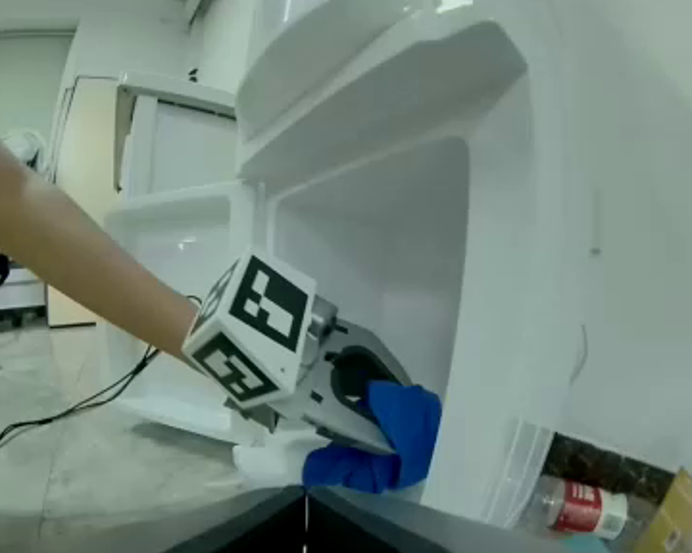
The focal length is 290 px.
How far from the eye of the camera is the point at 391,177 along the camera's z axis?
0.242 metres

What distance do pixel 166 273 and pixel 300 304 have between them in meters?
0.303

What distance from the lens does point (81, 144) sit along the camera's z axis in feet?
4.483

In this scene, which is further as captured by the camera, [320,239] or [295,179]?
[320,239]

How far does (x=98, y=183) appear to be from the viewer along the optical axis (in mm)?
1426

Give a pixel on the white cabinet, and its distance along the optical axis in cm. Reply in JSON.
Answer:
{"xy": [396, 237], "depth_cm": 38.3}

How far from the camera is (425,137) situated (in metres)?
0.182

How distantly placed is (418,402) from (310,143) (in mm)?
240

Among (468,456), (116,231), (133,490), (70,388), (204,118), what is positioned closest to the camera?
(468,456)

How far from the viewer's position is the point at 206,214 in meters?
0.367

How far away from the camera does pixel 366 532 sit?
60 millimetres

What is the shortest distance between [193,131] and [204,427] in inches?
29.10

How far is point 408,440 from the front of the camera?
0.714 feet

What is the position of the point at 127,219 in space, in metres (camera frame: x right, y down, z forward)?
(-0.327, -0.104, 0.381)

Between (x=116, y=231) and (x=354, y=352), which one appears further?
(x=116, y=231)

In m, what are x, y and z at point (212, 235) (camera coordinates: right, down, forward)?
(-0.180, -0.063, 0.380)

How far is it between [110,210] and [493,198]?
1.593 ft

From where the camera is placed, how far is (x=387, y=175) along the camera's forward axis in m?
0.239
